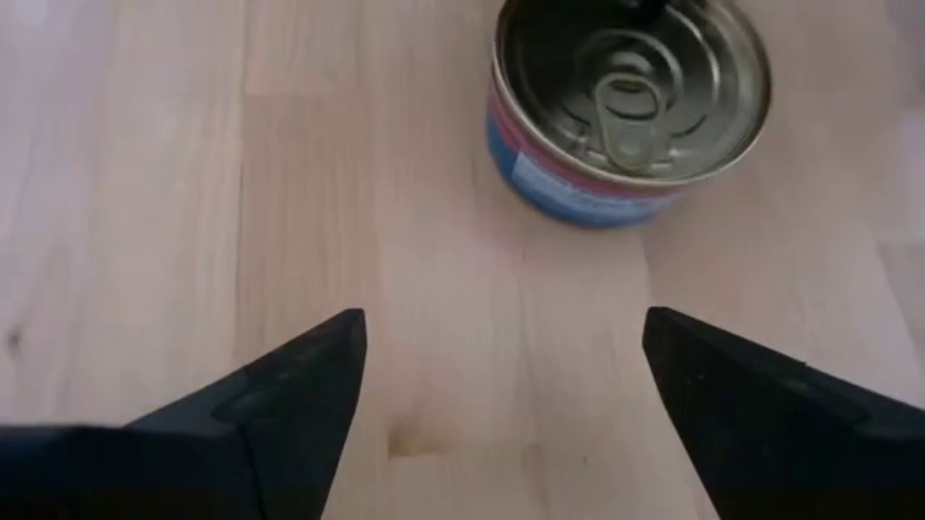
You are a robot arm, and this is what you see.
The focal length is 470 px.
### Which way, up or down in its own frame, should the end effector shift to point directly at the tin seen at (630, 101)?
Move the gripper up.

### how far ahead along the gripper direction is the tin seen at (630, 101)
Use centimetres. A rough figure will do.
5 cm ahead.

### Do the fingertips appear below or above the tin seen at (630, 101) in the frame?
The fingertips appear below the tin seen at (630, 101) in the frame.

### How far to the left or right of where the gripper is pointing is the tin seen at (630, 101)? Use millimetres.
39 mm to the right or so.

